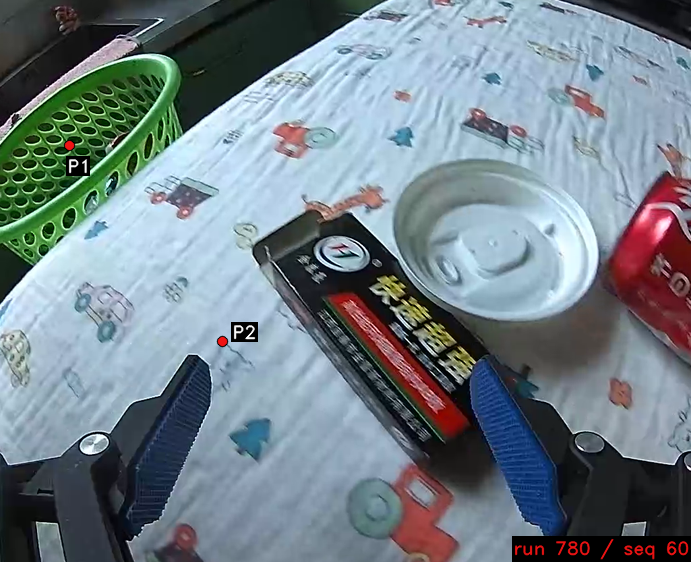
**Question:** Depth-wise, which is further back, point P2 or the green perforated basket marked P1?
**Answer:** In terms of distance to the camera, between point P2 and the green perforated basket marked P1 the larger belongs to the green perforated basket marked P1.

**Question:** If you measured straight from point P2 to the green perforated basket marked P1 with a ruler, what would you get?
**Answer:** A straight line from point P2 to the green perforated basket marked P1 would be 16.9 inches long.

